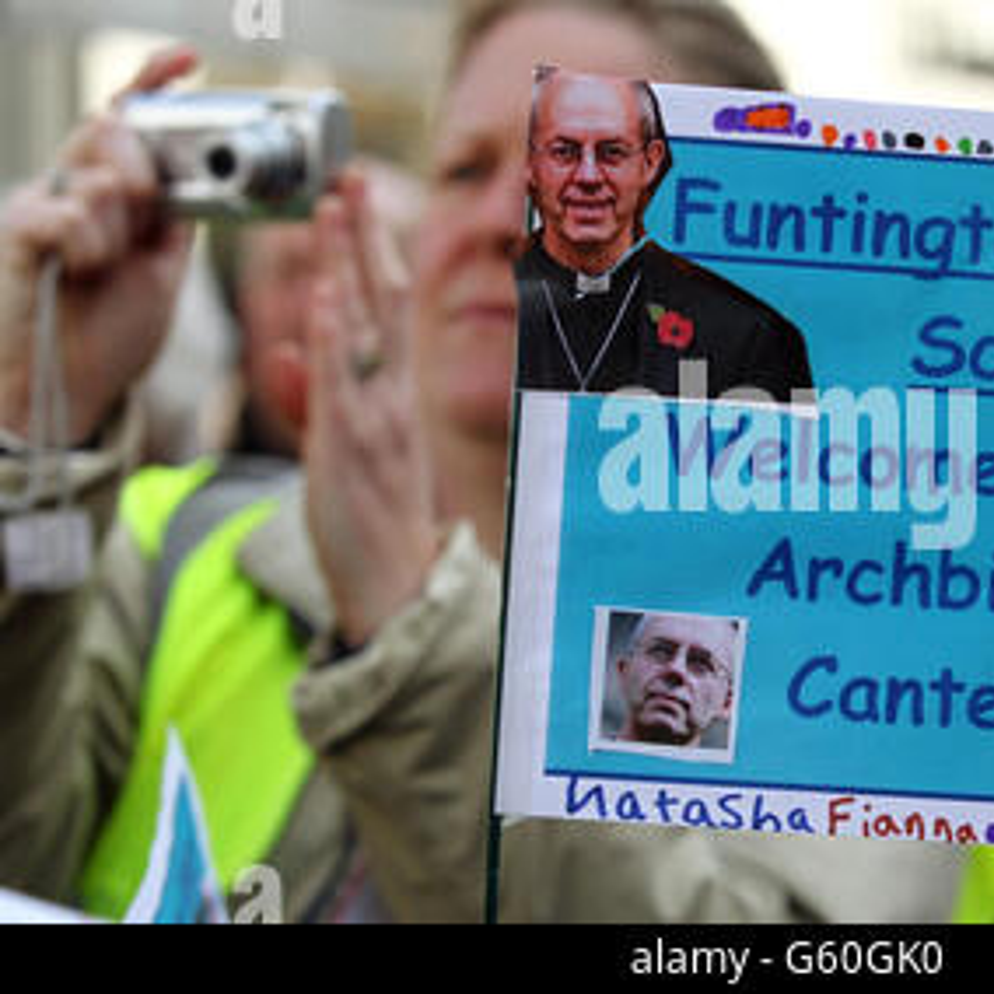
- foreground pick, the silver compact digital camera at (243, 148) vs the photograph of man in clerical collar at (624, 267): the photograph of man in clerical collar
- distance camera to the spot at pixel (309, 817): 1.33 m
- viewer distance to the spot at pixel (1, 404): 1.38 m
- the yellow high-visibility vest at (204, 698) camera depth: 1.44 m
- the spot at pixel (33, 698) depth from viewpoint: 1.43 m
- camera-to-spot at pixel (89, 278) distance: 1.40 m
